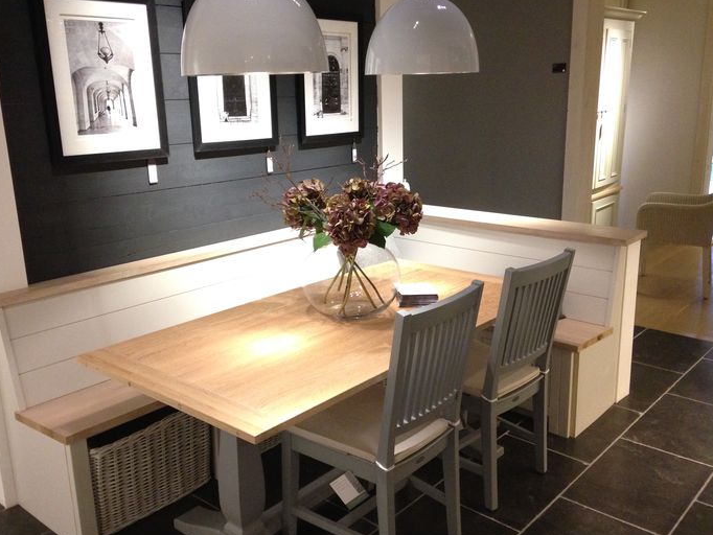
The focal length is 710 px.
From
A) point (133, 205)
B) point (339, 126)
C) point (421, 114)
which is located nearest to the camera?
point (133, 205)

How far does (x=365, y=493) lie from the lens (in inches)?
98.1

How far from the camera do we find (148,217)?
2928 mm

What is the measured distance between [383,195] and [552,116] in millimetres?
3037

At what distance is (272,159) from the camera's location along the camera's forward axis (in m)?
3.37

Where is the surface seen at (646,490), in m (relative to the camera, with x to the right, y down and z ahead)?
(1.07, 0.82, 2.62)

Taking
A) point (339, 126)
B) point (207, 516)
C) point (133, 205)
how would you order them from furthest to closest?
point (339, 126)
point (133, 205)
point (207, 516)

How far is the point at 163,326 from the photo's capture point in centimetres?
288

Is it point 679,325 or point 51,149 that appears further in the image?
point 679,325

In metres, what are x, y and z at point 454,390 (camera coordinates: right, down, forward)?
(0.30, 0.38, 2.21)

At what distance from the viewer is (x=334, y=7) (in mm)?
3552

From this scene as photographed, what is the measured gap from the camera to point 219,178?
3167 mm

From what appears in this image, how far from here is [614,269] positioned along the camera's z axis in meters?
3.05

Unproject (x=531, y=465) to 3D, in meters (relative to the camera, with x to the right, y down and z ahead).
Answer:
(0.69, 0.79, 2.82)

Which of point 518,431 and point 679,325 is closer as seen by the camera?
point 518,431

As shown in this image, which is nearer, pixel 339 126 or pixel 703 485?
pixel 703 485

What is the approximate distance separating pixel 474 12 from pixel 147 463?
161 inches

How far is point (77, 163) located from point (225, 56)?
1.15 metres

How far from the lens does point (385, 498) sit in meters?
2.02

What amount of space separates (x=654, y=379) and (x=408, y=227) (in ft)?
6.24

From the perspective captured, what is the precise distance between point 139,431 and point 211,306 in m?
0.71

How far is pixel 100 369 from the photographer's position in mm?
2127

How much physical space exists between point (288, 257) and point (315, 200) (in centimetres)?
102
